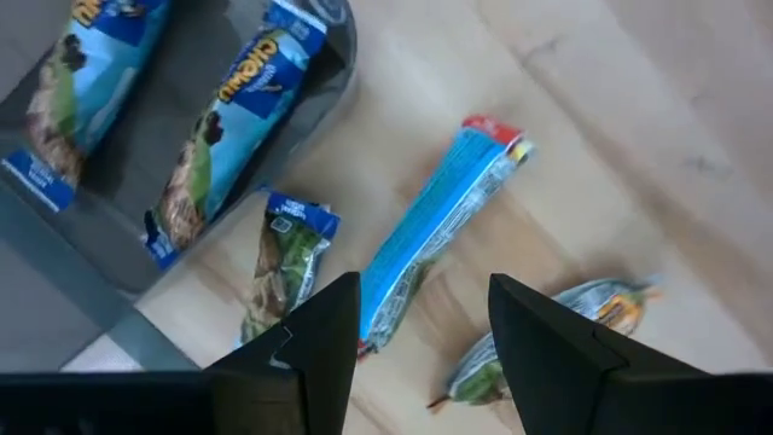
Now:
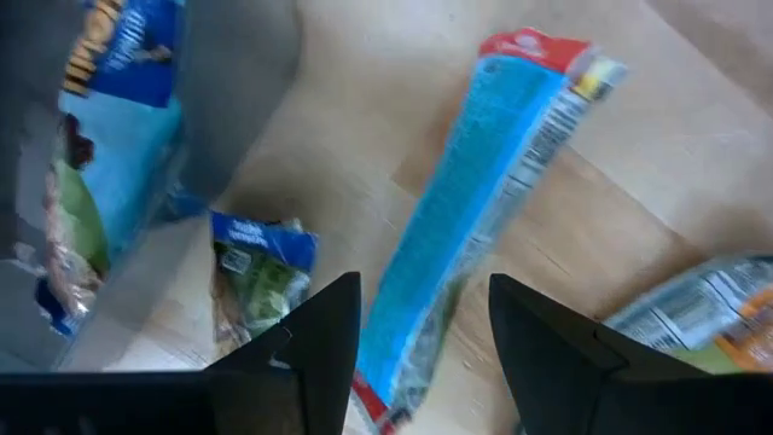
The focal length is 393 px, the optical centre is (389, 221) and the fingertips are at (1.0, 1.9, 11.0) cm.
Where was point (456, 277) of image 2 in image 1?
[424, 254]
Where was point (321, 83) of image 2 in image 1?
[362, 125]
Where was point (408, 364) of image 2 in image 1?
[383, 312]
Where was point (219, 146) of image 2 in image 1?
[289, 149]
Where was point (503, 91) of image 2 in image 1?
[470, 149]
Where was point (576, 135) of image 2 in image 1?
[510, 183]
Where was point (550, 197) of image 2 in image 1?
[490, 218]
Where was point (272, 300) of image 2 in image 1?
[303, 253]
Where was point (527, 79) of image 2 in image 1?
[484, 144]
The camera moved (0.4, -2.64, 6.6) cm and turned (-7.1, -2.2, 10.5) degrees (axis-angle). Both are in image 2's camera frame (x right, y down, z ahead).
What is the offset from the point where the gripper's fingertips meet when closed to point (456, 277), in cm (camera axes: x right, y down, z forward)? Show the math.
In image 1: (424, 254)
Lens distortion: small
Without the rotation = (424, 254) rotated by (7.1, 2.2, -10.5) degrees = (440, 197)
Shift in y = 197 - 277 = -80 px
Pixels from centre = 197 - 221 = -24 px
Depth = (focal length · move down - pixels from centre · move ahead) / shift = (393 · (-2.64) - (-24) · 6.6) / (-80) = (-1037.52 - (-158.4)) / (-80) = -879.12 / (-80) = 11.0 cm
Right of the camera = (x - centre x) · depth / focal length = (456 - 389) · 11.0 / 393 = 1.9 cm
Down from the camera = (y - centre y) · depth / focal length = (277 - 221) · 11.0 / 393 = 1.6 cm
From the fingertips = (right, down, depth) - fingertips = (1.9, 1.6, 11.0) - (1.0, 1.9, 11.0) = (0.9, -0.3, 0.0) cm
Would closing now pinch that exact spot? yes
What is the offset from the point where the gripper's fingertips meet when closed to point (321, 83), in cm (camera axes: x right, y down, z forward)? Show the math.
In image 1: (362, 125)
Lens distortion: small
Without the rotation = (362, 125) rotated by (7.1, 2.2, -10.5) degrees = (354, 78)
Shift in x = 354 - 321 = 33 px
Pixels from centre = 354 - 389 = -35 px
Depth = (focal length · move right - pixels from centre · move ahead) / shift = (393 · 0.4 - (-35) · 6.6) / 33 = (157.2 - (-231)) / 33 = 388.2 / 33 = 11.8 cm
Right of the camera = (x - centre x) · depth / focal length = (321 - 389) · 11.8 / 393 = -2.0 cm
Down from the camera = (y - centre y) · depth / focal length = (83 - 221) · 11.8 / 393 = -4.1 cm
From the fingertips = (right, down, depth) - fingertips = (-2.0, -4.1, 11.8) - (1.0, 1.9, 11.0) = (-3.0, -6.0, 0.8) cm
Would closing now pinch that exact spot? no
